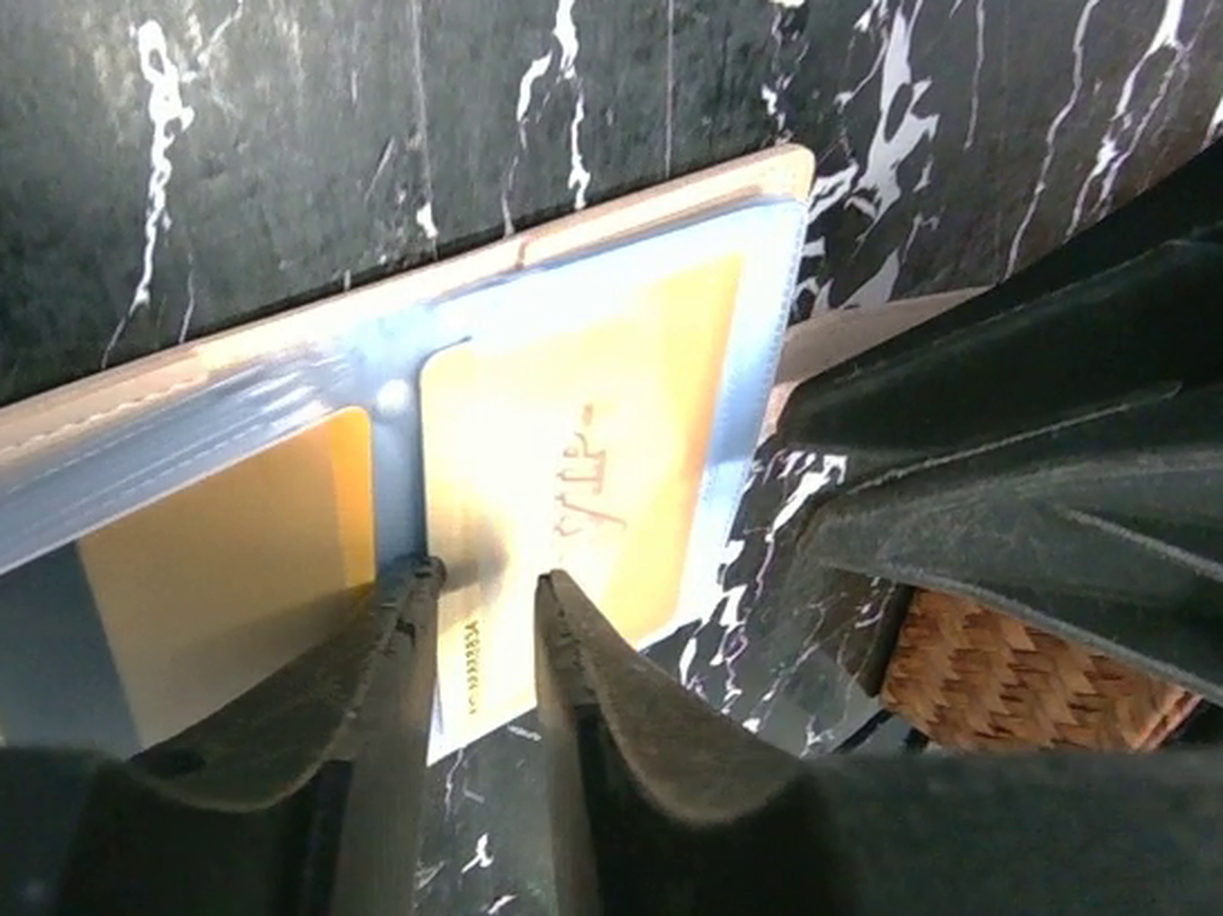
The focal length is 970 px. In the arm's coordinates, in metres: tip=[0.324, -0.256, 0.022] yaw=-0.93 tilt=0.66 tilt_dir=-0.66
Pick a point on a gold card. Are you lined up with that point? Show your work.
Gold card: at (568, 414)
Going straight down, the gripper lands at: (468, 572)
Offset right in the picture ≈ 0.019 m
Offset up in the picture ≈ 0.022 m
Picture right, in the arm's axes = (cos(yaw), sin(yaw)) = (cos(-0.93), sin(-0.93)) = (0.598, -0.802)
Picture up, in the arm's axes = (-sin(yaw), cos(yaw)) = (0.802, 0.598)
Move = offset right * picture right + offset up * picture up = 0.019 * (0.598, -0.802) + 0.022 * (0.802, 0.598) = (0.029, -0.002) m
New position = tip + move = (0.324, -0.256) + (0.029, -0.002) = (0.353, -0.258) m
Distance to move = sqrt(0.029^2 + (-0.002)^2) = 0.029 m
Lined up (within 0.02 m)? 0.029 >= 0.02, so no
